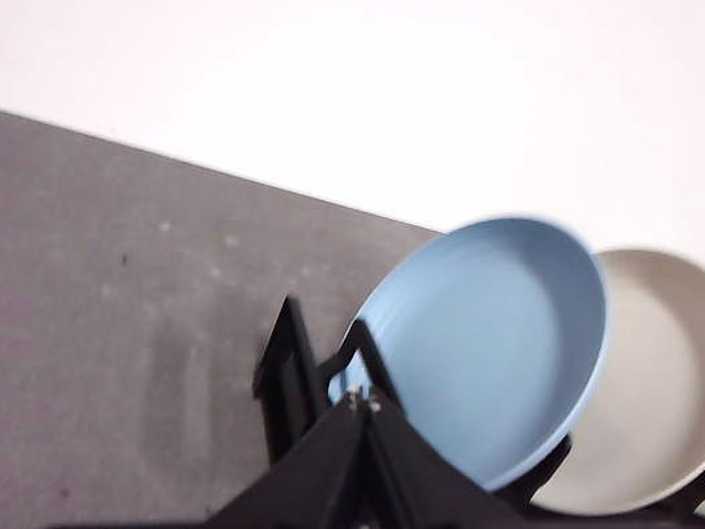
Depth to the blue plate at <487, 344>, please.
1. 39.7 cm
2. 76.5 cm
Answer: 1
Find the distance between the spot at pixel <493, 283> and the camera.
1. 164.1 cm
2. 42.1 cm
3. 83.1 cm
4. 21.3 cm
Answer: 2
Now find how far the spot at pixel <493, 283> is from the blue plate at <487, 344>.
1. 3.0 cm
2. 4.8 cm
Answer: 2
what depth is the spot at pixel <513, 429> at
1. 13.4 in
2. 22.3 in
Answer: 1
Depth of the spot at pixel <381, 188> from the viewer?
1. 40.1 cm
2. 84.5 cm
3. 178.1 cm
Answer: 2
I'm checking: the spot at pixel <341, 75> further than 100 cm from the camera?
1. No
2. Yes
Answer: 1
